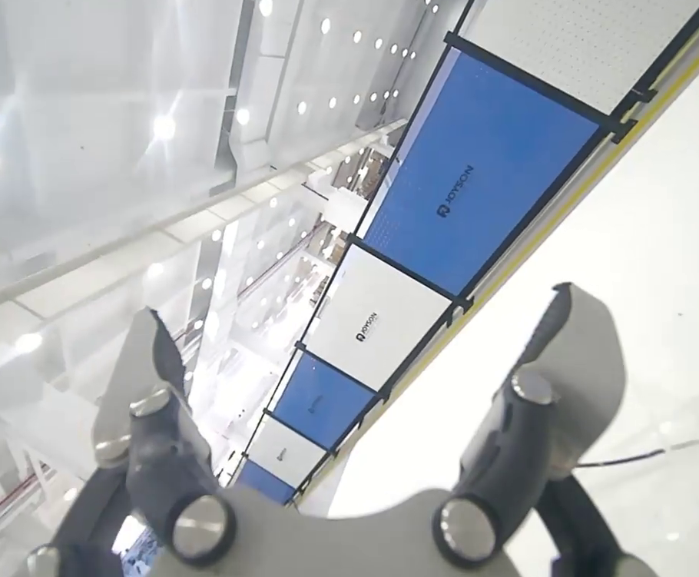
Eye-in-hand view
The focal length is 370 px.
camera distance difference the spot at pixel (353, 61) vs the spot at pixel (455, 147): 8.31 metres
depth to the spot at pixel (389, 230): 2.68 metres
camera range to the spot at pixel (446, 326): 3.00 metres
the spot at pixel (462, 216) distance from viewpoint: 2.46 metres
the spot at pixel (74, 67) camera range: 5.43 metres
